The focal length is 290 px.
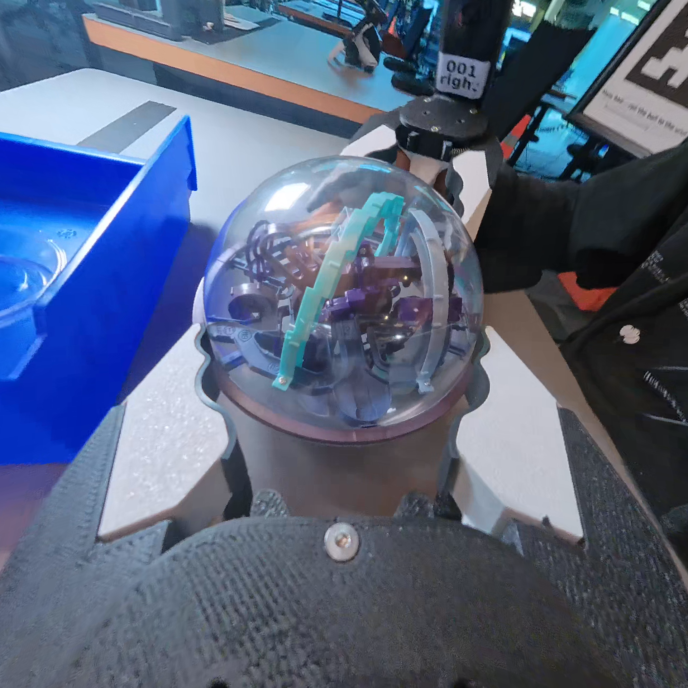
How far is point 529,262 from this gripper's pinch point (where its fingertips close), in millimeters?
377

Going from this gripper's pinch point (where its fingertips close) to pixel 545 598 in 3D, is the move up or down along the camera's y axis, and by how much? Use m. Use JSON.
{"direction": "down", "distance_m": 0.053}

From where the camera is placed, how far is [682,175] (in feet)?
0.917

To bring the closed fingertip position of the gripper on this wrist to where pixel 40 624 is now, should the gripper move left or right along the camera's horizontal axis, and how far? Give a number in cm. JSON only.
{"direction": "left", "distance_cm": 4.6}

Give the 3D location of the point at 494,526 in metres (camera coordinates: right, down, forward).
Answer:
(0.032, 0.039, 0.061)

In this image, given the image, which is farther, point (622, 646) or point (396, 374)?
point (396, 374)

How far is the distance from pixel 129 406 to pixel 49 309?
0.220ft

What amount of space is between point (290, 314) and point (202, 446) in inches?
2.24

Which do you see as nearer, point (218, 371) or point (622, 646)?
point (622, 646)

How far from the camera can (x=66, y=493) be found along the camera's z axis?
6.1 cm

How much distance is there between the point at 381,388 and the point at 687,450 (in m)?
0.280

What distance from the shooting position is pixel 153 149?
404 mm

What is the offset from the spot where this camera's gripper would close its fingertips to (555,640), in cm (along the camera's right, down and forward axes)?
(2.9, 5.6, -11.3)

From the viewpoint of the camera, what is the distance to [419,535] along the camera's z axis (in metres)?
0.051

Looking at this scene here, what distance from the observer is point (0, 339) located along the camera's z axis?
0.636 ft

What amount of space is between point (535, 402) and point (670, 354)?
283 mm

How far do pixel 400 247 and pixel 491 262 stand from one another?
330mm

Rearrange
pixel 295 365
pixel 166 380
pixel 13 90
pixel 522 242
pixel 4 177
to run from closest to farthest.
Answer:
pixel 166 380
pixel 295 365
pixel 4 177
pixel 522 242
pixel 13 90

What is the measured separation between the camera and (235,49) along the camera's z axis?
633 millimetres

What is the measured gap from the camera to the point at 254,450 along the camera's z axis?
0.190m

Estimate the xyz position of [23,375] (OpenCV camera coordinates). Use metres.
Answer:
(-0.113, 0.011, 0.102)

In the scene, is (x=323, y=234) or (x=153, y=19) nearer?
(x=323, y=234)

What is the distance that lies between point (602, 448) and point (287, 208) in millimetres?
331

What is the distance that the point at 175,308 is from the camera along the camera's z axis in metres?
0.247

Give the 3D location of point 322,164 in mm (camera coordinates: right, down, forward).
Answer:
(-10, -81, 130)

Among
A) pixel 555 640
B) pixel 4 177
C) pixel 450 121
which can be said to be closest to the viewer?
pixel 555 640

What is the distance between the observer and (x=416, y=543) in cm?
5.0
